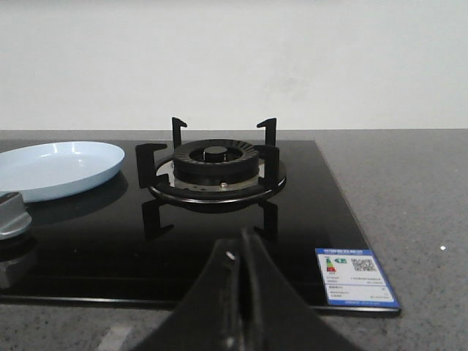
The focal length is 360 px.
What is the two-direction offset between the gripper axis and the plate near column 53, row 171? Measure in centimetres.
left by 24.8 cm; down by 10.7 cm
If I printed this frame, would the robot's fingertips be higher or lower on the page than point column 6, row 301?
higher
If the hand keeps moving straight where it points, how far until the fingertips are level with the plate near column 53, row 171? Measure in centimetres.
35.9 cm
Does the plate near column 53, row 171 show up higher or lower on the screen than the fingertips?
higher
